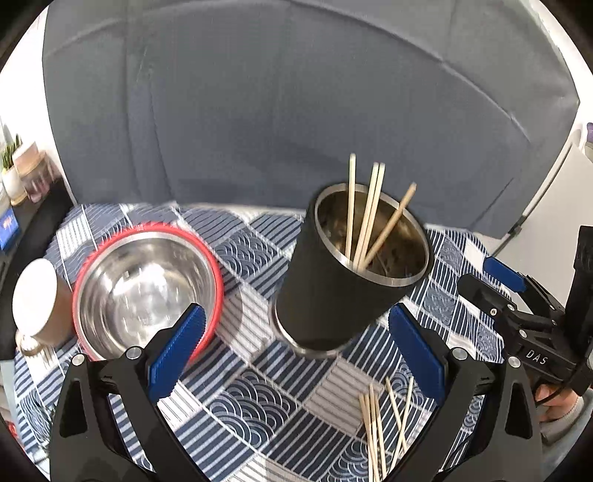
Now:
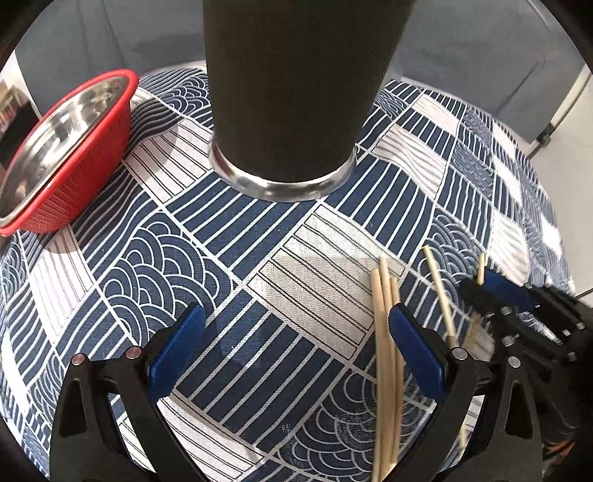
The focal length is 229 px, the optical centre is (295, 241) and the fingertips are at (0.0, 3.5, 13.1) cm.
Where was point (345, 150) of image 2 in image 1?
[355, 334]
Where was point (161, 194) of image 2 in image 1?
[245, 353]
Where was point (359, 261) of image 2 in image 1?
[359, 388]
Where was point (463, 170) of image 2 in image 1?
[431, 309]
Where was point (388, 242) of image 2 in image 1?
[375, 374]
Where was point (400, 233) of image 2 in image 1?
[382, 369]
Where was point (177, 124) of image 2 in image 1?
[239, 289]
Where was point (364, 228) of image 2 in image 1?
[362, 370]
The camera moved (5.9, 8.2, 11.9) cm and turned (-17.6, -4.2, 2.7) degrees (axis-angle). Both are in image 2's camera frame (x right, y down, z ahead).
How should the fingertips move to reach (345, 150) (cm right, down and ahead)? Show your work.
Same point in image 1: (355, 334)
Lens distortion: too large to triangulate
Estimated depth ≈ 13.6 cm
Right of the camera ≈ 3.2 cm
Down from the camera ≈ -5.8 cm
Offset = (right, down, depth) - fingertips = (3.2, -5.8, 13.6) - (0.0, 3.5, 13.1) = (3.2, -9.3, 0.5) cm
Between the fingers? no
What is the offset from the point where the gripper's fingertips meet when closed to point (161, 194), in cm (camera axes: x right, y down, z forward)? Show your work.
Same point in image 1: (245, 353)
Lens distortion: too large to triangulate
Estimated depth ≈ 13.7 cm
Right of the camera ≈ -9.3 cm
Down from the camera ≈ -3.3 cm
Offset = (right, down, depth) - fingertips = (-9.3, -3.3, 13.7) - (0.0, 3.5, 13.1) = (-9.3, -6.8, 0.6) cm
Between the fingers? no
